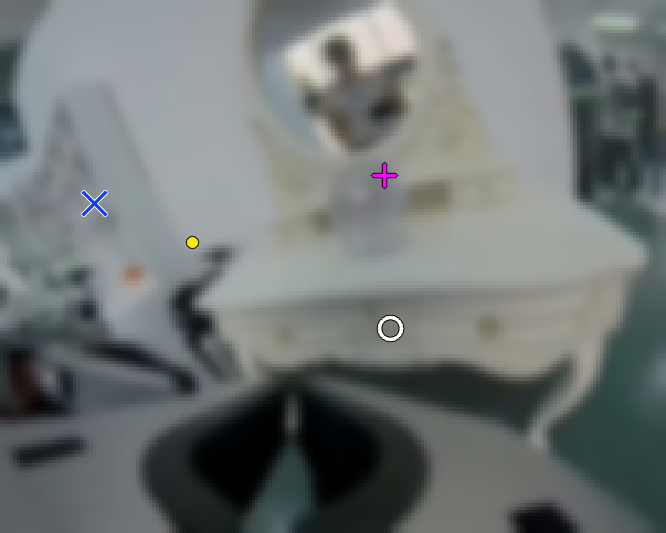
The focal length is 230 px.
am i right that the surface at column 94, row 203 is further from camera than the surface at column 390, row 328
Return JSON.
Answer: {"value": true}
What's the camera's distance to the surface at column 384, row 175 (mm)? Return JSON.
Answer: {"value_mm": 411}
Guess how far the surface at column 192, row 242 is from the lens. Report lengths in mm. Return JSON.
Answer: {"value_mm": 1061}
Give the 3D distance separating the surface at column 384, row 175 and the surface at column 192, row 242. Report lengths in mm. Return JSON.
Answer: {"value_mm": 1058}
